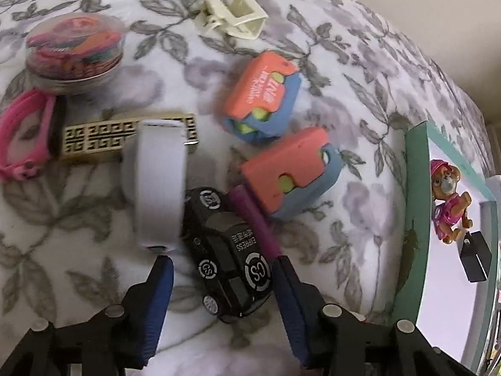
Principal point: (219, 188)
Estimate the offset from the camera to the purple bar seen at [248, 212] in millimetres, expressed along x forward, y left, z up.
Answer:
(138, -15, -8)
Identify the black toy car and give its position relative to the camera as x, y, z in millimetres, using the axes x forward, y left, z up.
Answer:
(118, -2, -25)
